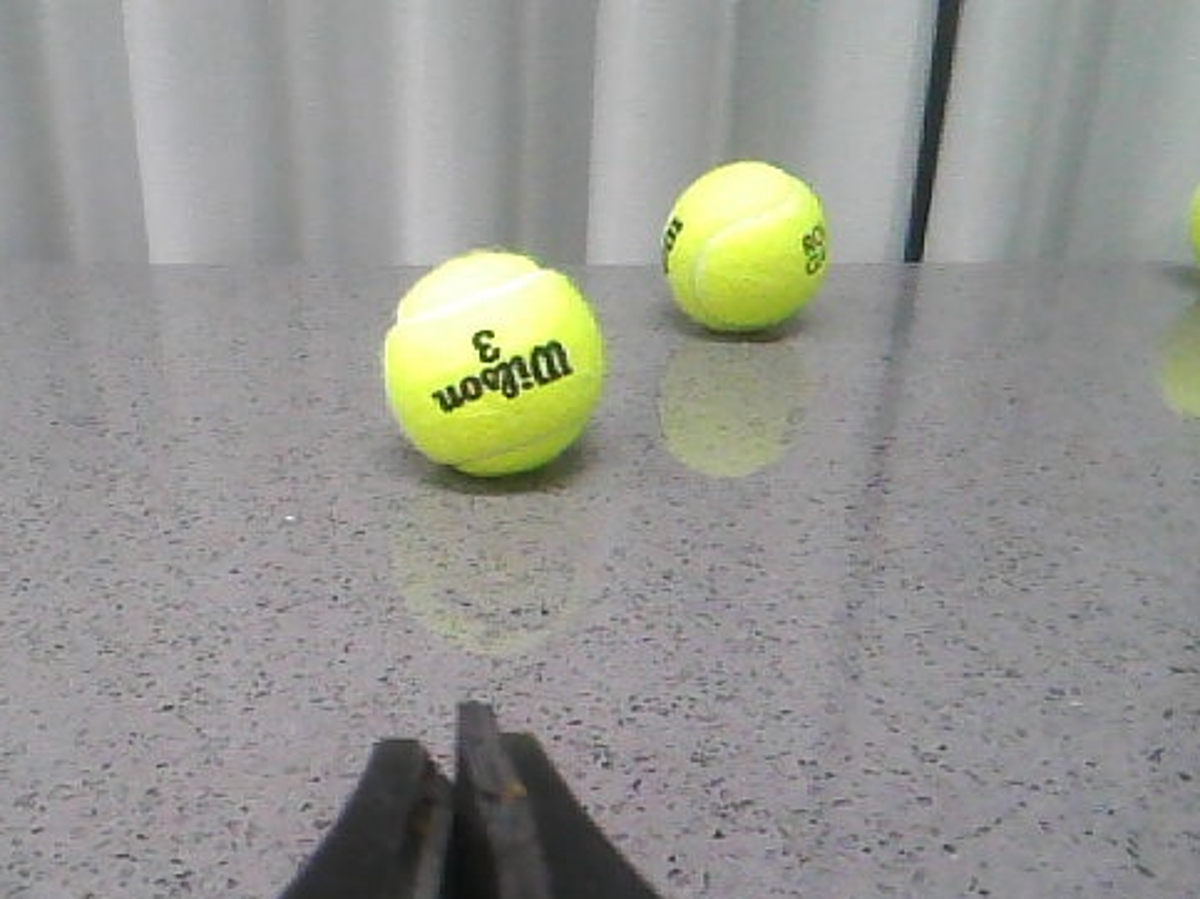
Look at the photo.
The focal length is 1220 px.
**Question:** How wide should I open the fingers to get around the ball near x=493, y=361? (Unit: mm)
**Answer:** Around 68 mm, I'd say.

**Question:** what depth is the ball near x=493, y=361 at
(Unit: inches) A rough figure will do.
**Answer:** Estimated at 14 in.

